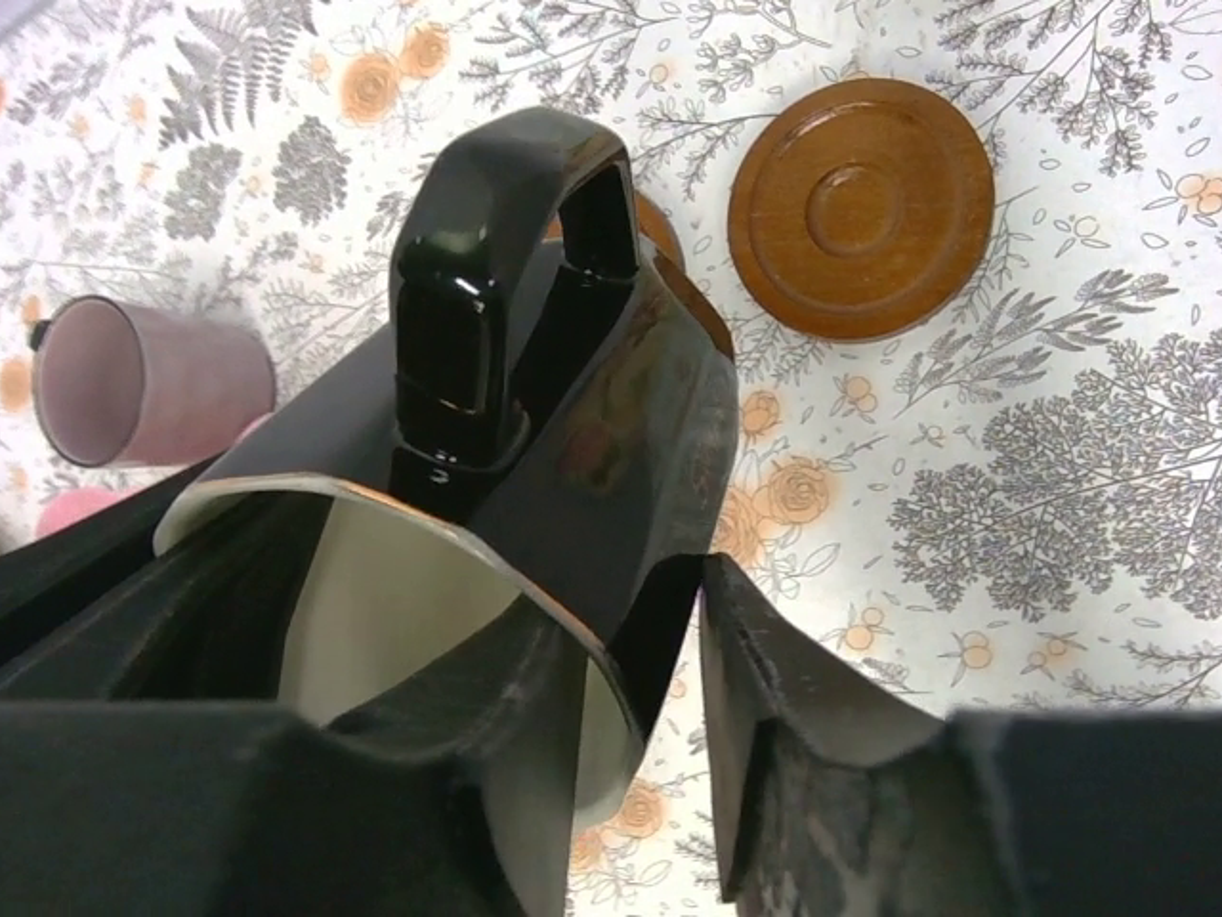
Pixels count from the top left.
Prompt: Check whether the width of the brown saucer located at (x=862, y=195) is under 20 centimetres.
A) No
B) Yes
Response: B) Yes

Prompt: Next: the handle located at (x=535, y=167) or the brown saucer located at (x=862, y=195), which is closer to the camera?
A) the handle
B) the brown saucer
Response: A) the handle

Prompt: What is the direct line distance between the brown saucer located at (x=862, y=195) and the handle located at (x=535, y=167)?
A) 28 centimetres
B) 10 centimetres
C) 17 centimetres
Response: A) 28 centimetres

